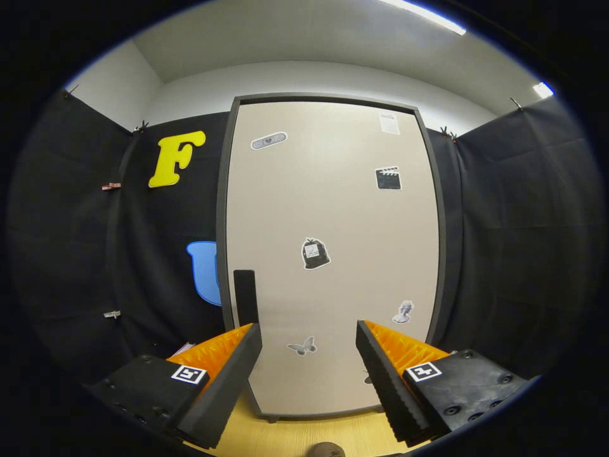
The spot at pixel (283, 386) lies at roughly 27 cm from the camera.
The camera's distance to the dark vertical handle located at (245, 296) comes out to 28 cm.
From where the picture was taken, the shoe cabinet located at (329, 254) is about 29 cm away.
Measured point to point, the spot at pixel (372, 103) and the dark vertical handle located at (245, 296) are 45 cm apart.
